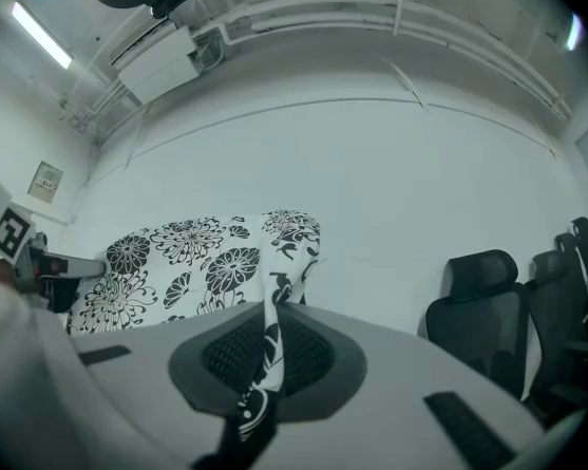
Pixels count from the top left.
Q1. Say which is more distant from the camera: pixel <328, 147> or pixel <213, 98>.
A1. Pixel <213, 98>

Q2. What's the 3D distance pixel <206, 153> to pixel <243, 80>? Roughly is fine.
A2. Approx. 9 inches

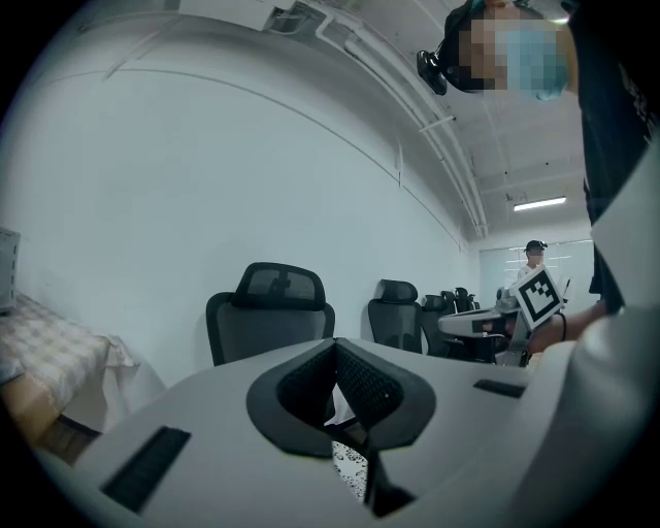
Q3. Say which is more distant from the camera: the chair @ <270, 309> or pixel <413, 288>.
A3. Pixel <413, 288>

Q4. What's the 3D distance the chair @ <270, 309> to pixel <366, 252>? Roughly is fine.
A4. Approx. 27 inches

